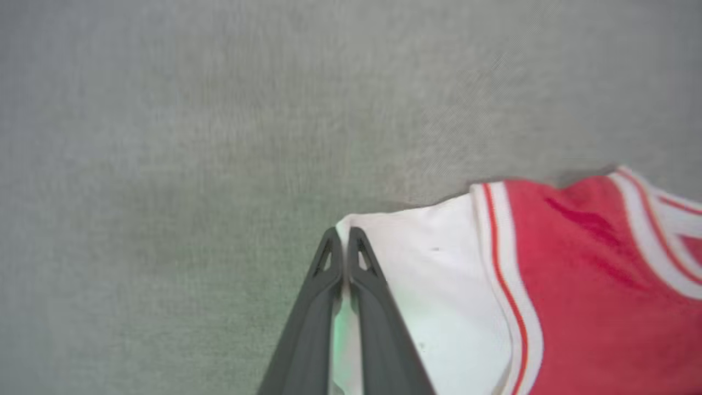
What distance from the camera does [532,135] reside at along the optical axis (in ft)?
0.54

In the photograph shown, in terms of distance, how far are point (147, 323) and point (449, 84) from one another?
0.24 meters

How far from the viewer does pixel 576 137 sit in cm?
16.5

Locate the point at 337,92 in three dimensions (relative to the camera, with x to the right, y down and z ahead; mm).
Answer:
(-8, -62, 170)

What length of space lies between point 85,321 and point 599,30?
394mm

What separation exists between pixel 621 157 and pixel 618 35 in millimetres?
92

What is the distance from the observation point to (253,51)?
17.5cm

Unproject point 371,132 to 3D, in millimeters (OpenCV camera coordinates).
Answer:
(13, -36, 167)

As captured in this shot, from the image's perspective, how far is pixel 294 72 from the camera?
17.3 cm

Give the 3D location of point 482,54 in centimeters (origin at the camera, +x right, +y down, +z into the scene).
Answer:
(8.7, -9.0, 17.3)

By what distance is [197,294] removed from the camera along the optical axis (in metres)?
0.16

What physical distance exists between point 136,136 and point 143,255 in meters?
0.08

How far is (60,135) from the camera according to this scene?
0.17 meters

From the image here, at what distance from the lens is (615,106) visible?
16.8 centimetres

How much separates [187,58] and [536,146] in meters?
0.23

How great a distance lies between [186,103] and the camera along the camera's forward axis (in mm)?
171

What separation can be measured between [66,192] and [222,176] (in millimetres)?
108

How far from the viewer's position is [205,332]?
15.7 cm
